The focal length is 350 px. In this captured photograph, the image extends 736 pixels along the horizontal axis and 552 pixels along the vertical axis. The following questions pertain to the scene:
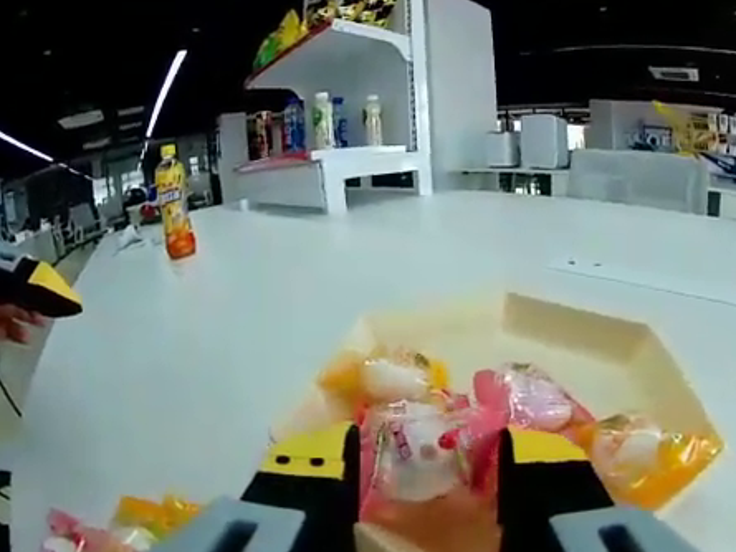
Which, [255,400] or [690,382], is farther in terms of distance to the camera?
[255,400]

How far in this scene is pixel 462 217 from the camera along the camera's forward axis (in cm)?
70.7

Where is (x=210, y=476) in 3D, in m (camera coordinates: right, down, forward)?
(-0.088, 0.106, 0.150)

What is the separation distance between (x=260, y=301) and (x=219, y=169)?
21.963ft

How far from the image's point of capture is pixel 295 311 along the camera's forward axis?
0.344m

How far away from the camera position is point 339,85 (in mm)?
1143

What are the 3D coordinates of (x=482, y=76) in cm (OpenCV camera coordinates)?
(103.3, -192.8, 282.6)

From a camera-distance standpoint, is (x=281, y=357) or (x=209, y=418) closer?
(x=209, y=418)

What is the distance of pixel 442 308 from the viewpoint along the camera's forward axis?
243 mm

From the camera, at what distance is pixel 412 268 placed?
429 mm

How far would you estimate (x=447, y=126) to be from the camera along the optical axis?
2645 mm

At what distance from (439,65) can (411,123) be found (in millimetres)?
2003

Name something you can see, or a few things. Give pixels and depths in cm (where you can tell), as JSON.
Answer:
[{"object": "bowl", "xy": [606, 344], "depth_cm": 18.3}, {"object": "pink marshmallow pack", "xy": [417, 445]}, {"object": "worktop", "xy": [215, 326], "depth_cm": 32.8}]

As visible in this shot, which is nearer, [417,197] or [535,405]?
[535,405]

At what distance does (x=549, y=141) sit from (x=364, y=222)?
1927 millimetres

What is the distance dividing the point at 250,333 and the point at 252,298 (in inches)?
3.62

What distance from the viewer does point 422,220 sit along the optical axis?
2.342 ft

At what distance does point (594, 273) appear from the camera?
0.339 m
